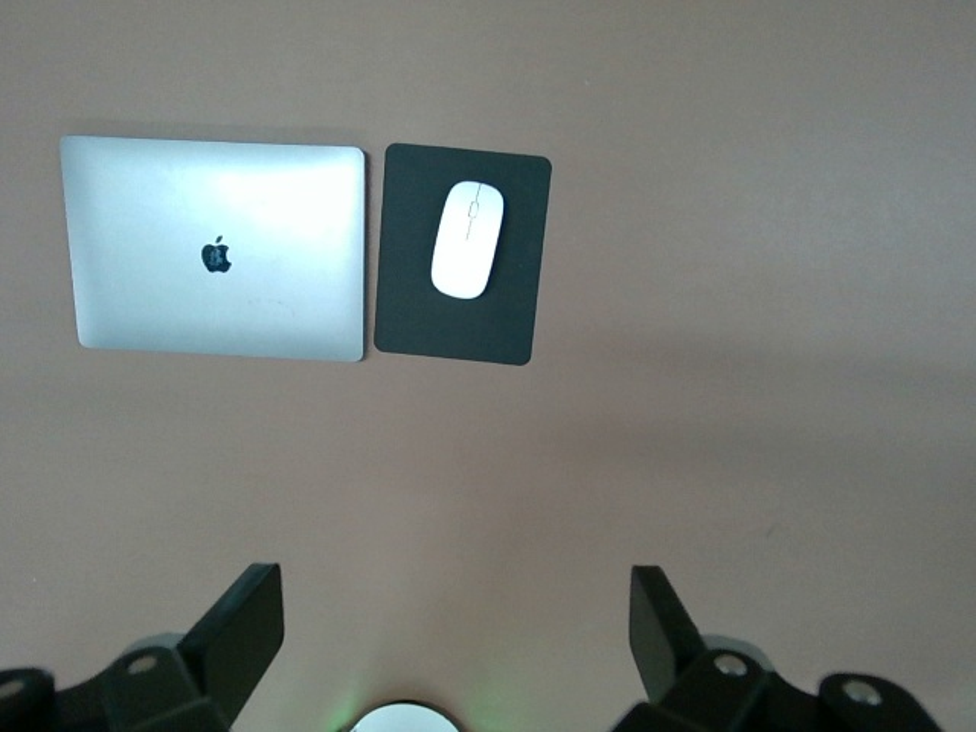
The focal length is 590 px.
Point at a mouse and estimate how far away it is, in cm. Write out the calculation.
Location: (465, 244)
Endpoints: (454, 295), (480, 183)
Size in pixels = sqrt((480 - 454)^2 + (295 - 183)^2) = 115 px
True size: about 11.1 cm
Depth = focal length * true size / size in pixels = 590 * 11.1 / 115 = 56.9 cm
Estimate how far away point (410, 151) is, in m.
0.58
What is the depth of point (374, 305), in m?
0.61
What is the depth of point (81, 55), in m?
0.57
